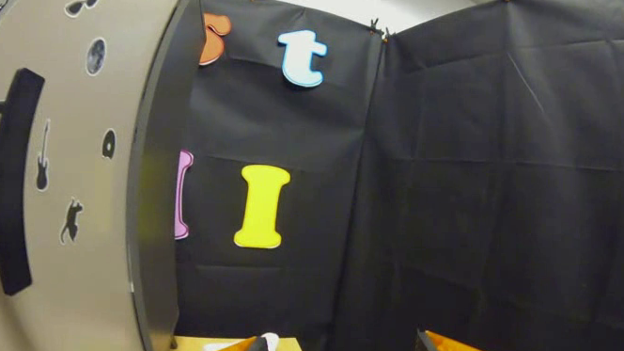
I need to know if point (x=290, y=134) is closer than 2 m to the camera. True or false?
true
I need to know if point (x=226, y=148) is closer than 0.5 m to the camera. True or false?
false
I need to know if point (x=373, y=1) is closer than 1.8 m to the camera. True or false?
true
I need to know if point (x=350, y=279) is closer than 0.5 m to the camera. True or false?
false
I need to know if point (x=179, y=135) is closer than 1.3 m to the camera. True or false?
true
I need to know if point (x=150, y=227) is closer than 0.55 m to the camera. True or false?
true
